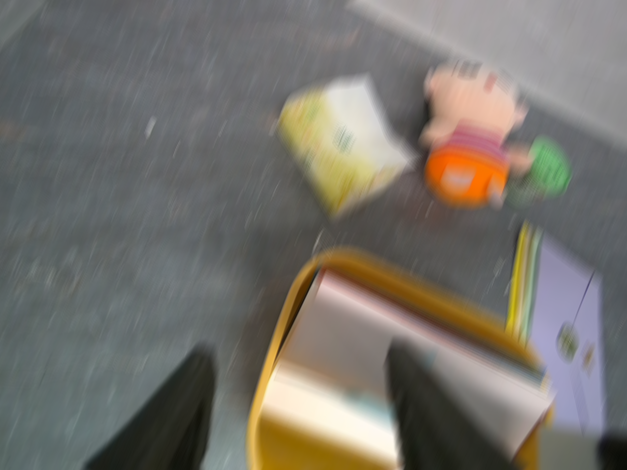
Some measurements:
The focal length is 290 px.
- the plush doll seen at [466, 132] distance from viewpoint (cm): 34
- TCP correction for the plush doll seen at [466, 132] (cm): right 19; up 0
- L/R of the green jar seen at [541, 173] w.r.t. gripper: right
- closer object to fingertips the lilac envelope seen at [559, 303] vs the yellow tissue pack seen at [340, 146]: yellow tissue pack
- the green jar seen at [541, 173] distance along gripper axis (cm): 29
